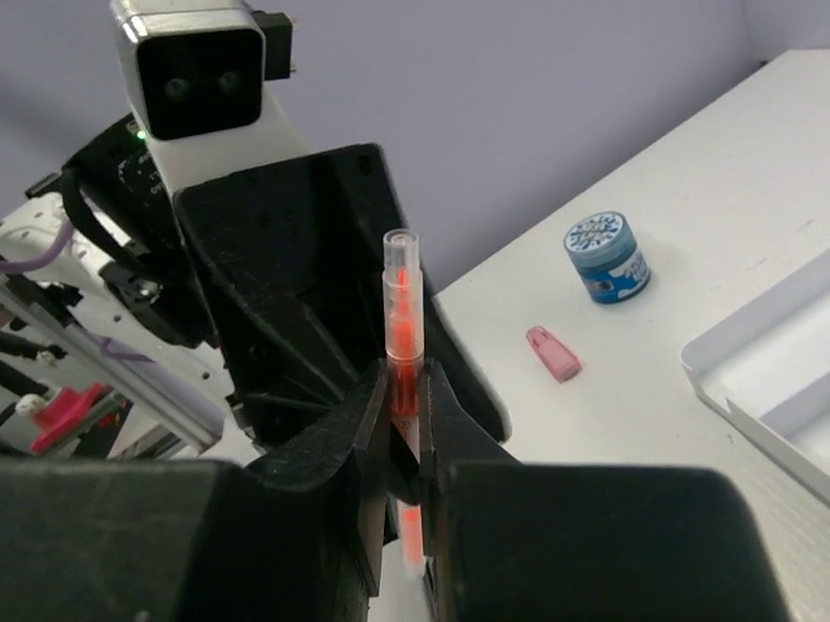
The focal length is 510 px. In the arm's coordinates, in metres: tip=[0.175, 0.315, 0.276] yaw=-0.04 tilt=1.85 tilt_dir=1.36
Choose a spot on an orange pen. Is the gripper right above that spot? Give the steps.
Orange pen: pixel (402, 298)
Spot straight below the gripper: below the picture
Gap right in the picture ≈ 0.017 m
Gap up in the picture ≈ -0.010 m (measured parallel to the ground, though from here the point appears above the landing spot)
Picture right, in the arm's axes = (cos(yaw), sin(yaw)) = (cos(-0.04), sin(-0.04)) = (0.999, -0.040)
Picture up, in the arm's axes = (-sin(yaw), cos(yaw)) = (0.040, 0.999)
Move = gap right × picture right + gap up × picture up = 0.017 × (0.999, -0.040) + (-0.010) × (0.040, 0.999) = (0.017, -0.011) m
Target = tip + move = (0.175, 0.315) + (0.017, -0.011) = (0.192, 0.304) m
Length of the move = √(0.017² + (-0.011)²) = 0.02025 m
Lined up (within 0.02 m)? 0.02025 ≥ 0.02, so no
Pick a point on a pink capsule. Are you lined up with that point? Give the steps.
Pink capsule: pixel (554, 353)
Spot straight below the gripper: below the picture
Gap right in the picture ≈ 0.001 m
Gap up in the picture ≈ 0.287 m
Picture right, in the arm's axes = (cos(yaw), sin(yaw)) = (cos(-0.04), sin(-0.04)) = (0.999, -0.040)
Picture up, in the arm's axes = (-sin(yaw), cos(yaw)) = (0.040, 0.999)
Move = gap right × picture right + gap up × picture up = 0.001 × (0.999, -0.040) + 0.287 × (0.040, 0.999) = (0.012, 0.287) m
Target = tip + move = (0.175, 0.315) + (0.012, 0.287) = (0.187, 0.602) m
Length of the move = √(0.012² + 0.287²) = 0.287 m
Lined up (within 0.02 m)? 0.287 ≥ 0.02, so no
